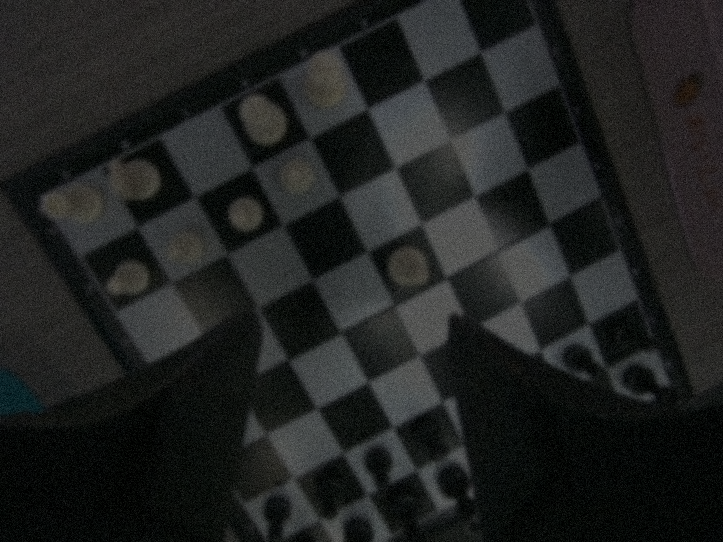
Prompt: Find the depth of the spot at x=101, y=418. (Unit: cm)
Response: 6.2

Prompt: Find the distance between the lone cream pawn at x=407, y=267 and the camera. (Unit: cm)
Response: 22.9

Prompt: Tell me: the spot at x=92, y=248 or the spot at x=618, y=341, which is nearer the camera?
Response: spot at x=92, y=248

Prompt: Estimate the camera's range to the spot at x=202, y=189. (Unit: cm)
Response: 21.4

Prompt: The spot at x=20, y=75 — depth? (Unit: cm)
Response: 21.1

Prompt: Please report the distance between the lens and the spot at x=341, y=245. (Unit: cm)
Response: 22.7

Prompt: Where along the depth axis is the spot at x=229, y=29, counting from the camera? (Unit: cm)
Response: 21.8

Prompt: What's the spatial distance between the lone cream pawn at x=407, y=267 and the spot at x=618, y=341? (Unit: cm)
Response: 13.1

